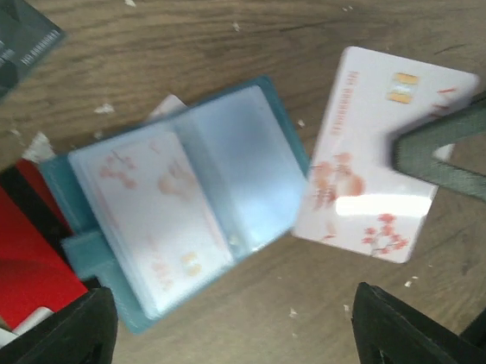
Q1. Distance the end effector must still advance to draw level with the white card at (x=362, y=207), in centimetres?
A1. Estimated 5.9 centimetres.

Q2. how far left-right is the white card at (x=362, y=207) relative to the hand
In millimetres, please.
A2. That's 57 millimetres right.

